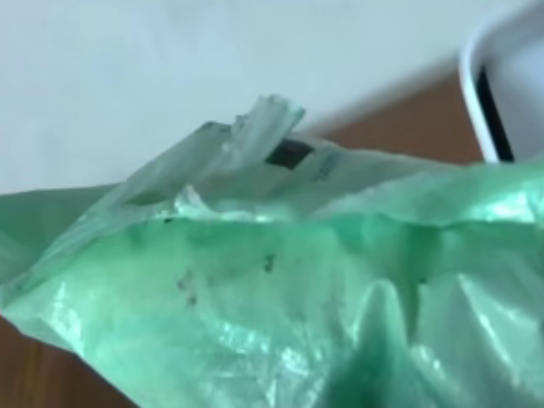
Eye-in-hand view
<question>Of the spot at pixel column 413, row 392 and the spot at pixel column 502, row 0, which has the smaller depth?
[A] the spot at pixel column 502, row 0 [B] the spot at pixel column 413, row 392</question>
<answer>B</answer>
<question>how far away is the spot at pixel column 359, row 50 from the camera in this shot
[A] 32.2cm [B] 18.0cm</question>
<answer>A</answer>
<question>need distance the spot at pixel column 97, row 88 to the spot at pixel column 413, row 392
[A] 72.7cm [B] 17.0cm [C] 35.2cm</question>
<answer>C</answer>
